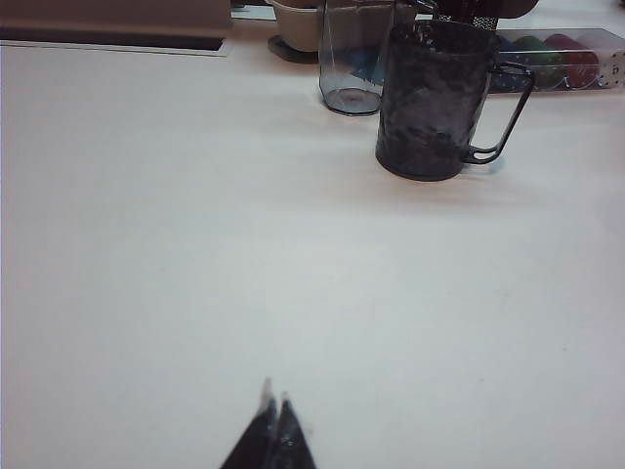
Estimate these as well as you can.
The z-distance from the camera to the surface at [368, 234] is 0.297 m.
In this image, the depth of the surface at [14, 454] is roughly 0.183 m.
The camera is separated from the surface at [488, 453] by 0.191 m.
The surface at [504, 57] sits 0.459 m from the camera.
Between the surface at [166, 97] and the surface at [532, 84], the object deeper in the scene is the surface at [166, 97].
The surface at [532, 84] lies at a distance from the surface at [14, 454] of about 0.355 m.
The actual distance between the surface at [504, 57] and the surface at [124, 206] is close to 0.394 m.
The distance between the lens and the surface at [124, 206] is 0.311 m.
